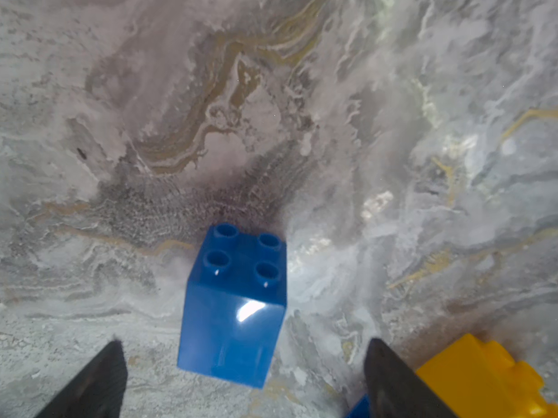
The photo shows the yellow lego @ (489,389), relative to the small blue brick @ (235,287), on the right.
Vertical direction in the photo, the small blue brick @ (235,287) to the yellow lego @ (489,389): down.
